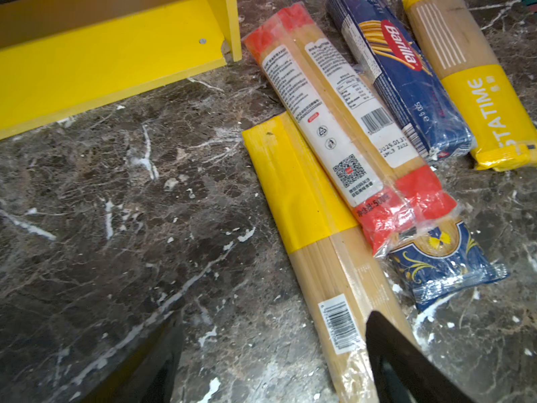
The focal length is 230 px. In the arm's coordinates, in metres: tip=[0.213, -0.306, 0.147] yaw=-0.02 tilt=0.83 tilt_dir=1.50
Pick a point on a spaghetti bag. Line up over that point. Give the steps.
Spaghetti bag: pixel (338, 272)
Where the gripper would land: (263, 304)
Error right in the picture: about 0.066 m
Error up in the picture: about 0.025 m
Picture right, in the arm's axes = (cos(yaw), sin(yaw)) = (cos(-0.02), sin(-0.02)) = (1.000, -0.020)
Picture up, in the arm's axes = (-sin(yaw), cos(yaw)) = (0.020, 1.000)
Move = error right * picture right + error up * picture up = 0.066 * (1.000, -0.020) + 0.025 * (0.020, 1.000) = (0.067, 0.024) m
New position = tip + move = (0.213, -0.306) + (0.067, 0.024) = (0.280, -0.282) m
Distance to move = sqrt(0.067^2 + 0.024^2) = 0.071 m
Lined up before moving (within 0.02 m)? 0.071 >= 0.02, so no
